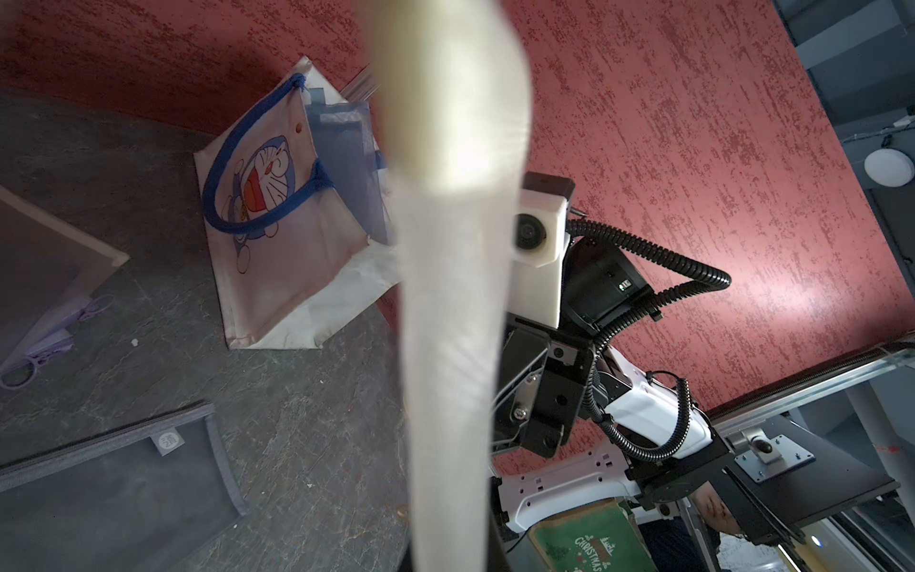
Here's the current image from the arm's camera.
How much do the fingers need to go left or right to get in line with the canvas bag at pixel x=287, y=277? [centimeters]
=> Something like 20.5 centimeters to the left.
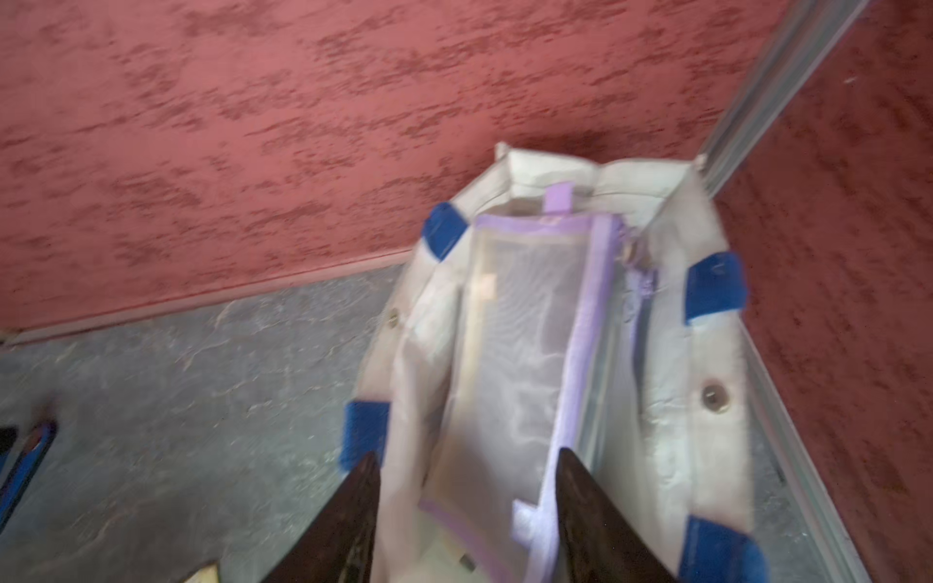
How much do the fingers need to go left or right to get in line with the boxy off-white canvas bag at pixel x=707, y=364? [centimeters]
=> Something like 14.7 centimeters to the right.
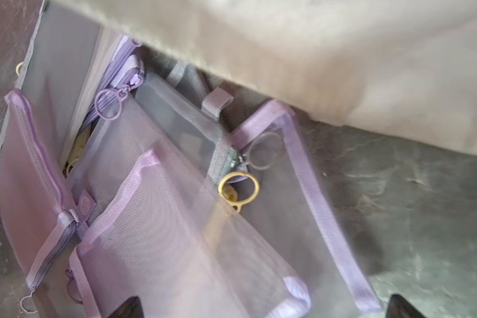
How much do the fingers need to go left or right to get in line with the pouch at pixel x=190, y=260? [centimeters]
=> Something like 4.7 centimeters to the left.
